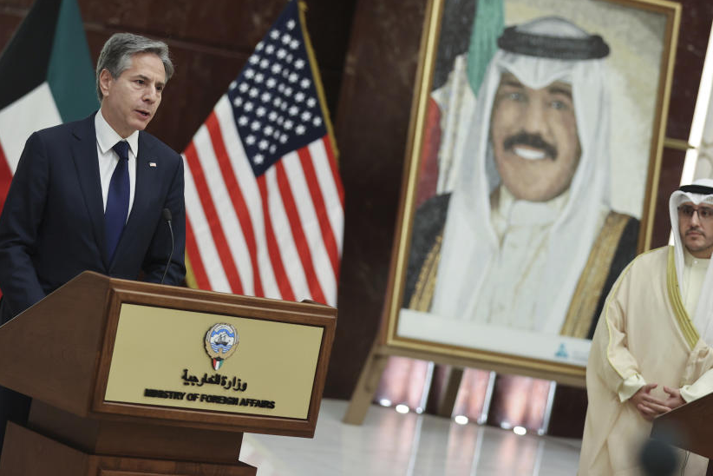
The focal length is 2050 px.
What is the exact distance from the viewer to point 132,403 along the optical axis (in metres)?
4.03

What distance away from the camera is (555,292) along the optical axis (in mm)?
12706

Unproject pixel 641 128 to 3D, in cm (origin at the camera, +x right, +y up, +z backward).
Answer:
(181, 69, -1299)

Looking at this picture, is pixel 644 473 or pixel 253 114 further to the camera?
pixel 253 114

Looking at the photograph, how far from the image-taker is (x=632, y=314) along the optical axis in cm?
796

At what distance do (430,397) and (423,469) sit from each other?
14.3 feet

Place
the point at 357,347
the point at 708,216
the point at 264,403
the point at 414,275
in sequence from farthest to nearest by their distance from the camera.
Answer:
the point at 357,347 > the point at 414,275 > the point at 708,216 > the point at 264,403

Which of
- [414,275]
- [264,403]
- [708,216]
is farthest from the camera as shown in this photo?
[414,275]

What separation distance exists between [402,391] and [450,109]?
3028 millimetres

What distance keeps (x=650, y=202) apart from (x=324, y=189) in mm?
2060

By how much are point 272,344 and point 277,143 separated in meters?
8.40

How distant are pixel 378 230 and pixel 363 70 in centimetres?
118

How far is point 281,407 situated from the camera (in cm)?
436

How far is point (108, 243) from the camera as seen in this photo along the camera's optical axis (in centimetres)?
494

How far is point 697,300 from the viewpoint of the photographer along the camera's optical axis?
25.6ft

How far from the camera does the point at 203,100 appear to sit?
47.3ft

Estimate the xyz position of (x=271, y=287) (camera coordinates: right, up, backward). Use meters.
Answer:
(-0.51, -0.30, -12.48)

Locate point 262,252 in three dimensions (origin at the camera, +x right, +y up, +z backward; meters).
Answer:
(-0.57, -0.09, -12.52)

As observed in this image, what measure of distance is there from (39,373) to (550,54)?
29.2 ft

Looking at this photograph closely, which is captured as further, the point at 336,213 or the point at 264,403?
the point at 336,213

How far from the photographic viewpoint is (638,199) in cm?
1295

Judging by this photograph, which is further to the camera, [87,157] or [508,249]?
[508,249]

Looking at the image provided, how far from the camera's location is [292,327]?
14.3 ft
